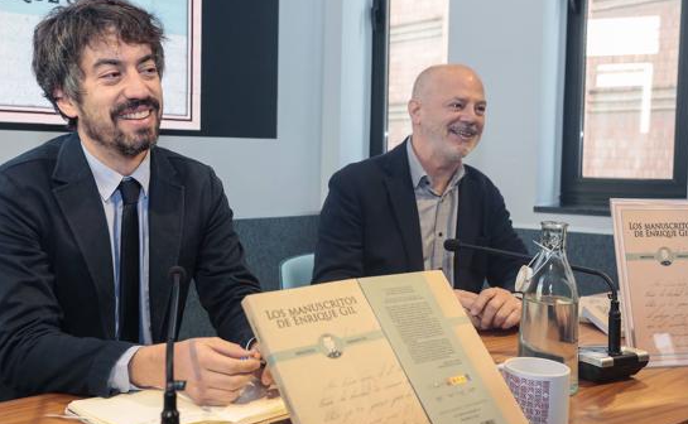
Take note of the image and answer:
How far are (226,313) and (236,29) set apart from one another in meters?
1.68

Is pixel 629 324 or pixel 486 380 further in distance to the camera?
pixel 629 324

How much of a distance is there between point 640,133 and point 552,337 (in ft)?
5.32

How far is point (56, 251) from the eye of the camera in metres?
1.33

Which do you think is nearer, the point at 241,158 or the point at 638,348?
the point at 638,348

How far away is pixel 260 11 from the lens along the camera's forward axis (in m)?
2.93

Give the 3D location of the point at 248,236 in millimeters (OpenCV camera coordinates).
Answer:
(-388, 100, 2876)

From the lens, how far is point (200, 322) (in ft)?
9.15

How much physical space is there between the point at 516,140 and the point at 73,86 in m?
1.61

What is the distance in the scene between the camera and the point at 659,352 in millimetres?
1244

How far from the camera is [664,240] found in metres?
1.28

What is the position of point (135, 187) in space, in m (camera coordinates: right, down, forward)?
(-0.42, -0.05, 1.44)

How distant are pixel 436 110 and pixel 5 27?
139 cm

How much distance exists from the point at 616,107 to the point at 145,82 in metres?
1.74

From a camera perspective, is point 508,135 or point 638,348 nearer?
point 638,348

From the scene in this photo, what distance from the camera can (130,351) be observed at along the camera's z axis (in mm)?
1048

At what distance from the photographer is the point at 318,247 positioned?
1973 millimetres

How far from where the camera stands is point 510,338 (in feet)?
4.57

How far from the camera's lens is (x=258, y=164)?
2.96m

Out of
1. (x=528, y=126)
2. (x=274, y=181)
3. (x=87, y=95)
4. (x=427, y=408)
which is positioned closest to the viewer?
(x=427, y=408)

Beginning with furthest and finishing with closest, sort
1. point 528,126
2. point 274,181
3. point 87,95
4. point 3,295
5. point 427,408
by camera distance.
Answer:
point 274,181 → point 528,126 → point 87,95 → point 3,295 → point 427,408

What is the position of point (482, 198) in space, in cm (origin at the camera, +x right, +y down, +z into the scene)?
(41, -4, 210)

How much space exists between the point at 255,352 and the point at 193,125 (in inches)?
73.7
